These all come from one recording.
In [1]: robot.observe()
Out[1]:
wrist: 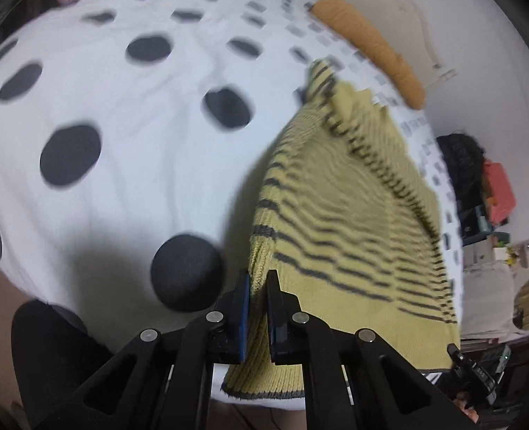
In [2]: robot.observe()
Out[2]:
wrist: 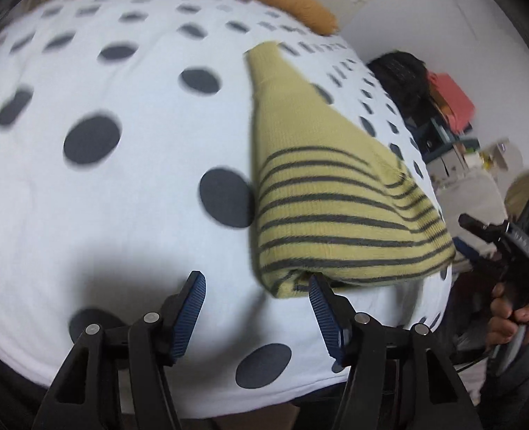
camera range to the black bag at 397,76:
115.6cm
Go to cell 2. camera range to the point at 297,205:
16.8cm
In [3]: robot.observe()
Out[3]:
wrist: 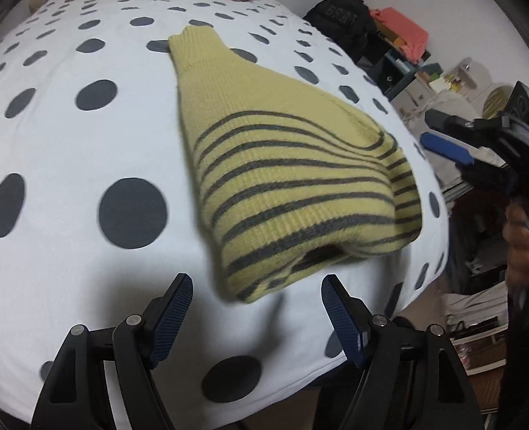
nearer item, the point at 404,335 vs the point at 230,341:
The point at 404,335
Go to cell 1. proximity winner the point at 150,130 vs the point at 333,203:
The point at 150,130
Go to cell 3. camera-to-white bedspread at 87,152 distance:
13.6cm
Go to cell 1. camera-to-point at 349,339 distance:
6.9cm
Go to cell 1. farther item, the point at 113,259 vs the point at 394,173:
The point at 394,173
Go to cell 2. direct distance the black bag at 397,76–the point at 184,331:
187.9cm
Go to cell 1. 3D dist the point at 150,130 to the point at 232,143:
8.1cm
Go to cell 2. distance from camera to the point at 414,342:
5.8cm
